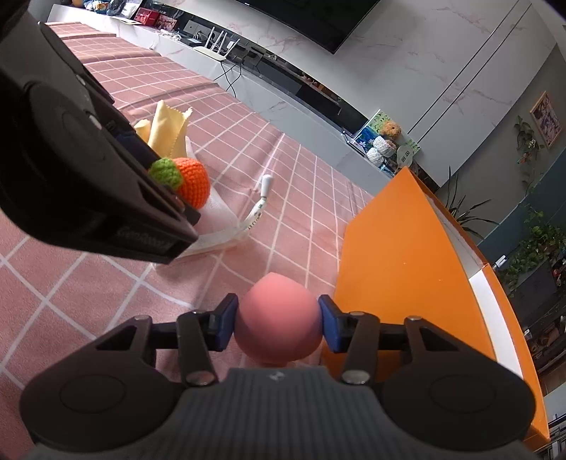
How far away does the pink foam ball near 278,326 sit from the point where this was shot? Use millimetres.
111 millimetres

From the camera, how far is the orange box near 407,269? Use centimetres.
15.8 centimetres

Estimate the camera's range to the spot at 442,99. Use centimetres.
130.0 centimetres

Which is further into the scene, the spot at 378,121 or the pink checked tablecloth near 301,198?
The spot at 378,121

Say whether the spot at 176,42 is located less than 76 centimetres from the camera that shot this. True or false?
False

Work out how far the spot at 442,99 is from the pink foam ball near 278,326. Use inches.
72.1 inches

